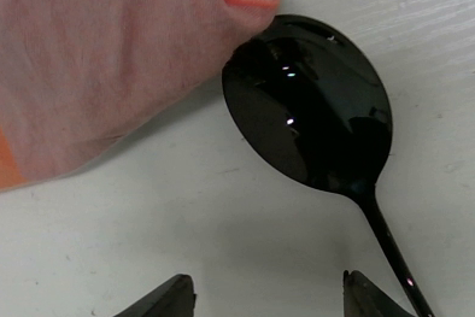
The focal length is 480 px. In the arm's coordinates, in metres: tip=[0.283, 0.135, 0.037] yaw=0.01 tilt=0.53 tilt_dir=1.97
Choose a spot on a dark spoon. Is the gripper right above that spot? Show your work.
Dark spoon: pixel (308, 100)
Spot straight below the gripper: (276, 266)
Offset right in the image ≈ 0.014 m
Offset up in the image ≈ 0.057 m
Image right, in the arm's axes = (cos(yaw), sin(yaw)) = (cos(0.01), sin(0.01)) = (1.000, 0.010)
Image up, in the arm's axes = (-sin(yaw), cos(yaw)) = (-0.010, 1.000)
Move = offset right * image right + offset up * image up = 0.014 * (1.000, 0.010) + 0.057 * (-0.010, 1.000) = (0.013, 0.057) m
New position = tip + move = (0.283, 0.135) + (0.013, 0.057) = (0.296, 0.192) m
Distance to move = sqrt(0.013^2 + 0.057^2) = 0.058 m
Lined up (within 0.02 m)? 0.058 >= 0.02, so no
